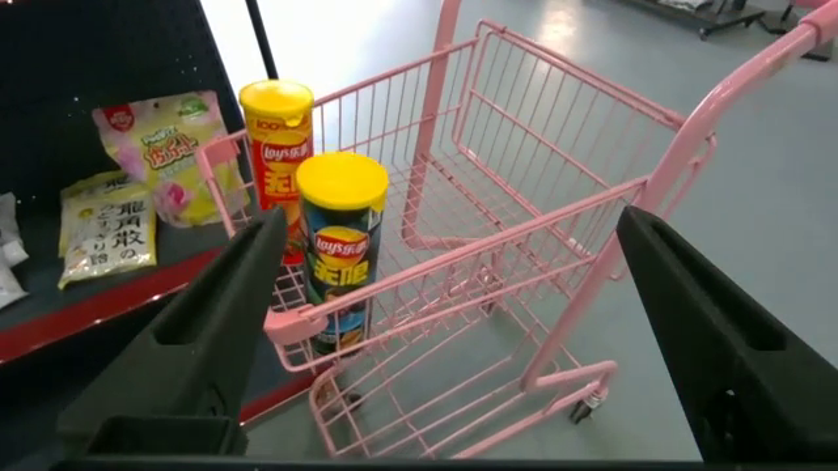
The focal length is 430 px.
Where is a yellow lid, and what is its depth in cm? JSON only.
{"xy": [342, 178], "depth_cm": 30.8}
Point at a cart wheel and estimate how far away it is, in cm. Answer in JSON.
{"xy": [580, 412], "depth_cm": 96.3}
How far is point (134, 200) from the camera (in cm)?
74.4
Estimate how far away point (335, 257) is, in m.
0.33
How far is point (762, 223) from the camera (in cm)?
149.4
